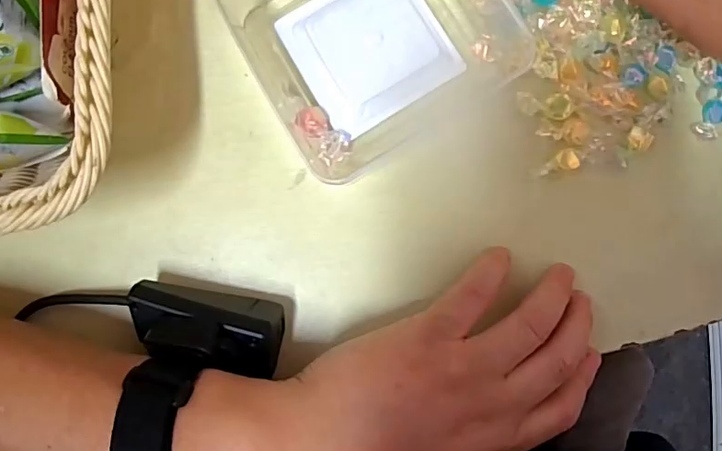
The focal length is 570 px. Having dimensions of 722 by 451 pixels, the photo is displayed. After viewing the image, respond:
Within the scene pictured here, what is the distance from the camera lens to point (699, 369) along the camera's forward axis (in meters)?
0.99

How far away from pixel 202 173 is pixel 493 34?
162mm

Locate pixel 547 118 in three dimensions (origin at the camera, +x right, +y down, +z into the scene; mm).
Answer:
(93, -53, 268)

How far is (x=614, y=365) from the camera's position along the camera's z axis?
43.6cm

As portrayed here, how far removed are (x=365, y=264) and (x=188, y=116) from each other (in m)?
0.11

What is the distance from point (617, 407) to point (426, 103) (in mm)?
342

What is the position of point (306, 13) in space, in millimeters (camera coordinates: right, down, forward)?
(-29, -101, 262)

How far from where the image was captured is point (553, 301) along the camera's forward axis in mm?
240

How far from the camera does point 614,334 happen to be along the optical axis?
0.27 meters

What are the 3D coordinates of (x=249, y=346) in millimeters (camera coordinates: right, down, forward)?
(-49, 52, 239)

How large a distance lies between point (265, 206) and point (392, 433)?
12.3 centimetres

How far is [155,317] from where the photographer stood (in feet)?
0.80

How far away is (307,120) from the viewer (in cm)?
25.4

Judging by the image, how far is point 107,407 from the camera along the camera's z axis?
197 millimetres

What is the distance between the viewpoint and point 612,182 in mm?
272

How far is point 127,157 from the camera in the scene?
275 millimetres

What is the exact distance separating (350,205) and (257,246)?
4.9 centimetres

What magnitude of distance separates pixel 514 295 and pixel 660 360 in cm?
91.4
